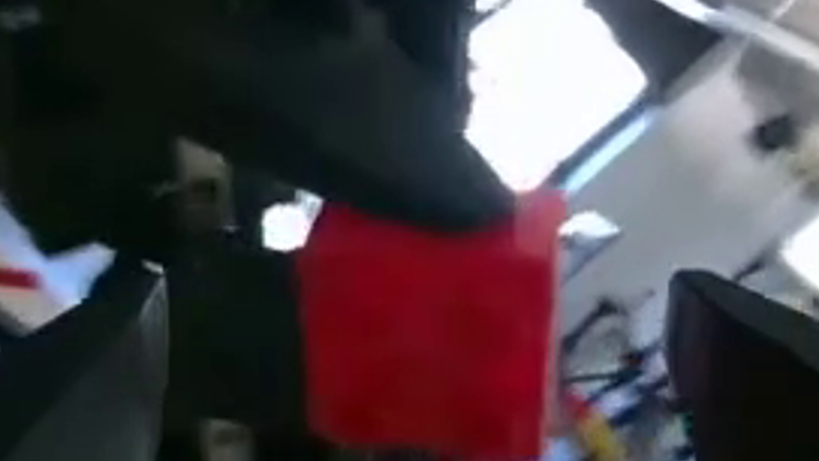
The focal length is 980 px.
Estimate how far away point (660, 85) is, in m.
4.995
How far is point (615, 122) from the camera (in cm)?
495.9
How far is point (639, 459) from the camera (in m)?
3.602
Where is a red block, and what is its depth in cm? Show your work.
Location: (426, 302)
Endpoints: (302, 326), (552, 326)
Size in the image = 552 - 302 = 250 px
Real size ≈ 3.3 cm
Depth = focal length × real size / size in the image = 980 × 3.3 / 250 = 12.9 cm
